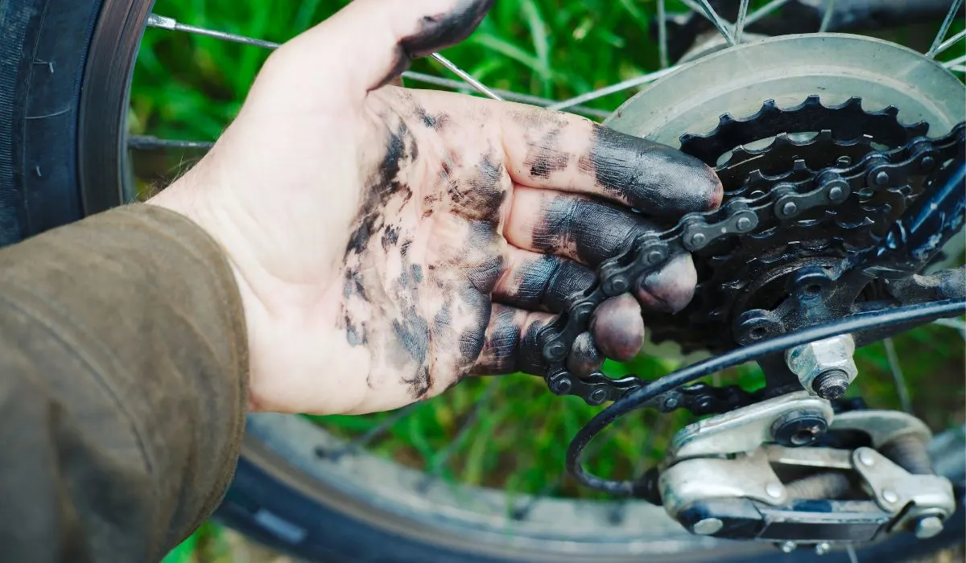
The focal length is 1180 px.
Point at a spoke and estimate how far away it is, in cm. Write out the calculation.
Location: (410, 76)
Opposite edges: (148, 18), (608, 114)
Size in pixels = sqrt((608 - 148)**2 + (114 - 18)**2) = 470 px
Real size ~ 14.7 cm
Distance from the camera = focal length * real size / size in pixels = 1180 * 14.7 / 470 = 36.9 cm
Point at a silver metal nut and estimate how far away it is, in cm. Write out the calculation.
Location: (824, 364)
Opposite edges: (788, 368), (854, 360)
Size in pixels = sqrt((854 - 788)**2 + (368 - 360)**2) = 66 px
Real size ~ 1.9 cm
Distance from the camera = focal length * real size / size in pixels = 1180 * 1.9 / 66 = 34.0 cm
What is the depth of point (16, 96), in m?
0.329
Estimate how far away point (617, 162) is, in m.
0.335
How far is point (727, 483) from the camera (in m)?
0.359
